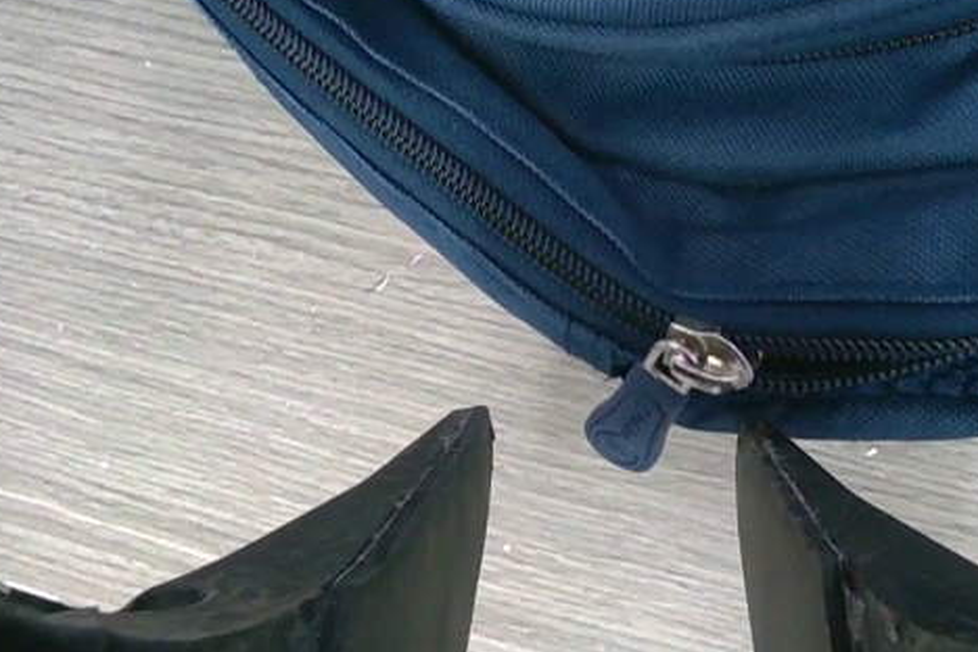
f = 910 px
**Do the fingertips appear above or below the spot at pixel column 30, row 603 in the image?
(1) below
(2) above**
2

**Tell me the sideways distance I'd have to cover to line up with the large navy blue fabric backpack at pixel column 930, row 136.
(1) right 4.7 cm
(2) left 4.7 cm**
1

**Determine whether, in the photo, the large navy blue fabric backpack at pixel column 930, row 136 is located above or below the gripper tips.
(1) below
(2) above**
2

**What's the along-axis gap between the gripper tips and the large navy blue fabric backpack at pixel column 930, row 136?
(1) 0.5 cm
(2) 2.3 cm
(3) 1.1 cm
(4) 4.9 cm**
2

